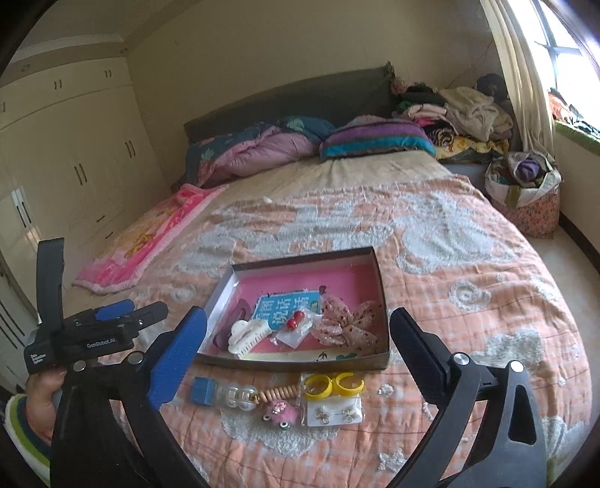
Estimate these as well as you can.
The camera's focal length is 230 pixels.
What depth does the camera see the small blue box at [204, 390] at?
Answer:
About 26 cm
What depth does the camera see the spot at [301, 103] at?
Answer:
About 178 cm
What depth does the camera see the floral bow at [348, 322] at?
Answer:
About 31 cm
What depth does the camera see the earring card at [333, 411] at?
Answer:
About 22 cm
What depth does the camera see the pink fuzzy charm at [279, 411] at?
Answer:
About 22 cm
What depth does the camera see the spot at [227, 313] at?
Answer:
About 42 cm
